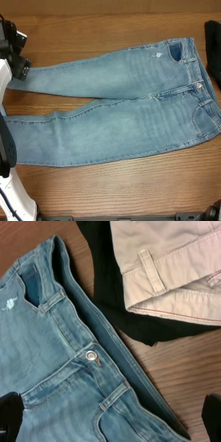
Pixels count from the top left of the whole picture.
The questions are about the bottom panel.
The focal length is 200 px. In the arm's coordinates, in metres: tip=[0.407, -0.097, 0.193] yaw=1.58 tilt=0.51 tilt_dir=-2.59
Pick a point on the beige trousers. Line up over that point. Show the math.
Beige trousers: at (206, 264)
Spot straight below the gripper: (151, 355)
Offset right in the image ≈ 0.062 m
Offset up in the image ≈ 0.105 m
Image right, in the arm's axes = (cos(yaw), sin(yaw)) = (cos(1.58), sin(1.58)) = (-0.009, 1.000)
Image up, in the arm's axes = (-sin(yaw), cos(yaw)) = (-1.000, -0.009)
Move = offset right * image right + offset up * image up = 0.062 * (-0.009, 1.000) + 0.105 * (-1.000, -0.009) = (-0.106, 0.061) m
Target = tip + move = (0.407, -0.097) + (-0.106, 0.061) = (0.301, -0.036) m
Length of the move = sqrt((-0.106)^2 + 0.061^2) = 0.122 m
Lined up before moving (within 0.02 m)? 0.122 >= 0.02, so no
